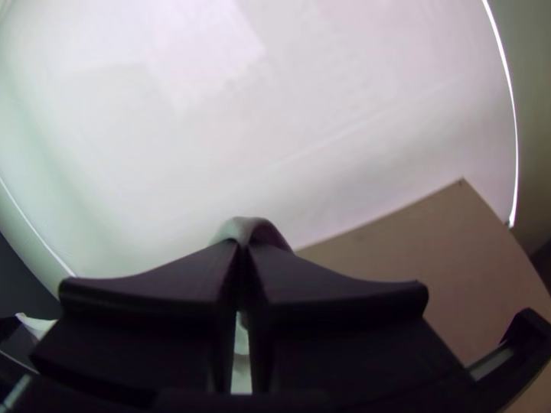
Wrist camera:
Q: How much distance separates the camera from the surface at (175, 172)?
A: 25.5 inches.
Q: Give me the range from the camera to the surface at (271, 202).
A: 26.3 inches.
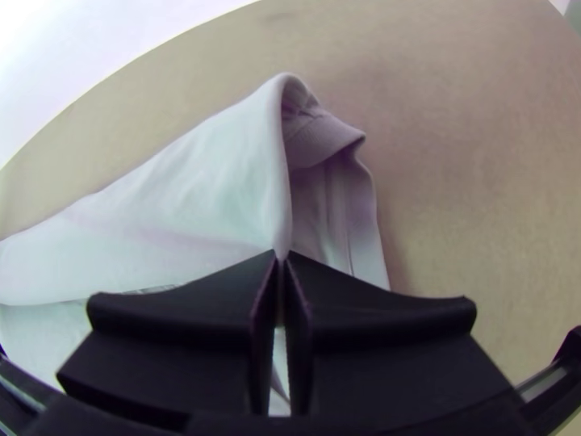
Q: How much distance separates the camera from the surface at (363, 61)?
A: 6.5 inches.
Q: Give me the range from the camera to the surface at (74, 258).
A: 7.2 inches.
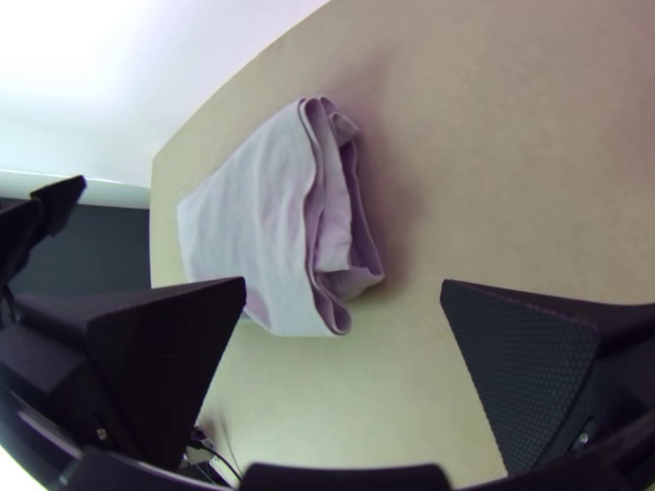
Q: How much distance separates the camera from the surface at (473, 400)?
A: 6.9 inches.
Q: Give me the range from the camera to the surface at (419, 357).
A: 8.1 inches.
